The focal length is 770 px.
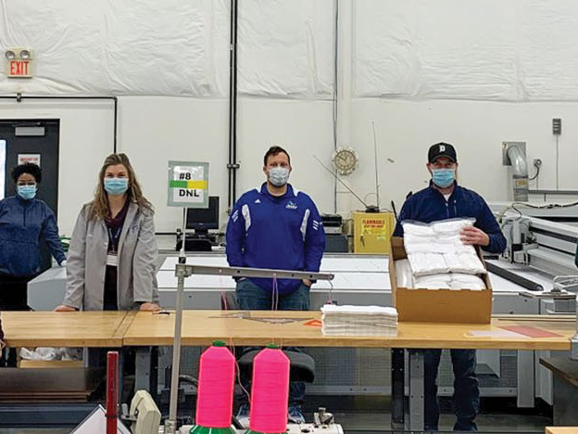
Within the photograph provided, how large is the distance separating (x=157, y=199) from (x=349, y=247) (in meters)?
1.64

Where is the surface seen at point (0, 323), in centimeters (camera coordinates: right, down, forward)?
(-95, 35, 254)

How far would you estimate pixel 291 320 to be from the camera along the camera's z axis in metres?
2.89

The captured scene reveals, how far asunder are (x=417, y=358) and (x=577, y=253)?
0.96 meters

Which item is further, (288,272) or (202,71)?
(202,71)

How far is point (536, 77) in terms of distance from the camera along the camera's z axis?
6.31 meters

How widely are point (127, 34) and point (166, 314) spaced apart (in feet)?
12.6

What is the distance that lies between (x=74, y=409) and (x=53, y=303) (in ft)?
4.22

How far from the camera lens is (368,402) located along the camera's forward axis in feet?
13.5

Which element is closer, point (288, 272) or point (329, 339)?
point (288, 272)

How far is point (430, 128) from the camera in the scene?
20.7 feet

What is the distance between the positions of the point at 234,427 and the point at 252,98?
16.0 feet

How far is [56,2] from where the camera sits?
6235mm

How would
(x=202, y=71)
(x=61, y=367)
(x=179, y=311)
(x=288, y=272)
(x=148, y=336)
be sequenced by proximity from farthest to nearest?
(x=202, y=71), (x=61, y=367), (x=148, y=336), (x=288, y=272), (x=179, y=311)

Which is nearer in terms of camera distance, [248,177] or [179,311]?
[179,311]

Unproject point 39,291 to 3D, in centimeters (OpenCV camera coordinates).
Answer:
(-122, 36, 377)

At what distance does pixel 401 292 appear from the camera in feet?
9.21

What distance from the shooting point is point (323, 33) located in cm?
630

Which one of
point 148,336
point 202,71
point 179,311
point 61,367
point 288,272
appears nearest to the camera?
point 179,311

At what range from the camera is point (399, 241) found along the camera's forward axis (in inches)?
120

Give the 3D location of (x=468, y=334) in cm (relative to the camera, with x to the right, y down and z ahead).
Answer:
(60, 39, 259)

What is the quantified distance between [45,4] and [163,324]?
14.2 feet

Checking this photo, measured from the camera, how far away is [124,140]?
20.5 feet
